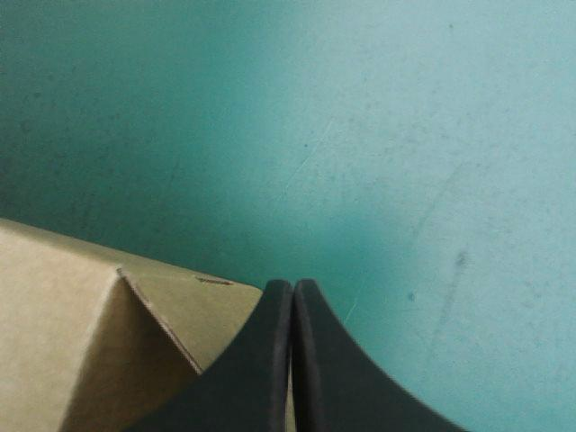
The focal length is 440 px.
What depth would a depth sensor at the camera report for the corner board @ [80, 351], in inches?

4.5 inches

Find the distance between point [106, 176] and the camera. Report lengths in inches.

12.3 inches

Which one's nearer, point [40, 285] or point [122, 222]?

point [40, 285]

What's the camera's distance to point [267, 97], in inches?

11.6 inches

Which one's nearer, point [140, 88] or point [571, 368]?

point [571, 368]

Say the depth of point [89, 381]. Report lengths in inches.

4.6 inches

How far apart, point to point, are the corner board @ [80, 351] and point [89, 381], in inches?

0.3 inches

